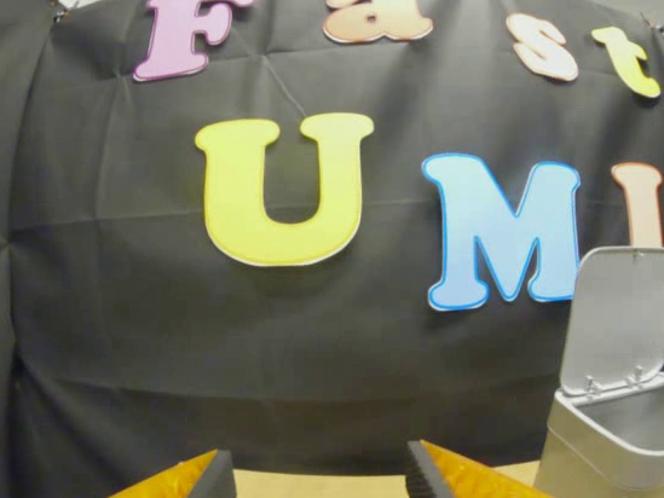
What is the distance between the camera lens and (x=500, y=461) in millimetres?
695

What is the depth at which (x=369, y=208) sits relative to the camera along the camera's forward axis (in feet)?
2.434

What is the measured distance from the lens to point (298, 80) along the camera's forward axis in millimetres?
773

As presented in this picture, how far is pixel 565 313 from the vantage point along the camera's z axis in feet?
2.396

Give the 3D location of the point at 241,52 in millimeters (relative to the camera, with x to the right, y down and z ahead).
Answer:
(-200, -529, 781)

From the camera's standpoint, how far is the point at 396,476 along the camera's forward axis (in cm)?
63.4

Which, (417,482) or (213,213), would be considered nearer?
(417,482)

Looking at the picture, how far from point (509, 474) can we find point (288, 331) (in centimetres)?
56.2

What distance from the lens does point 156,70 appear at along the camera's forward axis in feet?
2.544

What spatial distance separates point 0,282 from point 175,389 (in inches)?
22.15

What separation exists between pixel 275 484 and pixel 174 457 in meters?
0.250

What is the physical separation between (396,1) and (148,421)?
1.284 m

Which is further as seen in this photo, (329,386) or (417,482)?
(329,386)

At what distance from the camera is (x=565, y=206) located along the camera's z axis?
746 millimetres

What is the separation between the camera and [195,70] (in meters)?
0.777

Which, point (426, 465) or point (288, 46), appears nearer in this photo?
point (426, 465)

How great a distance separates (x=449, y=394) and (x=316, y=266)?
1.312 ft

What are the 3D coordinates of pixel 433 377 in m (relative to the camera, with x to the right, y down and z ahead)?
(0.206, 0.285, 0.710)

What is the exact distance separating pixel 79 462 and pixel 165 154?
88.5cm

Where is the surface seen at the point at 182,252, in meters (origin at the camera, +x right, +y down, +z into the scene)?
(-0.298, 0.003, 0.730)

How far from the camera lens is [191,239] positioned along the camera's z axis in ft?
2.405
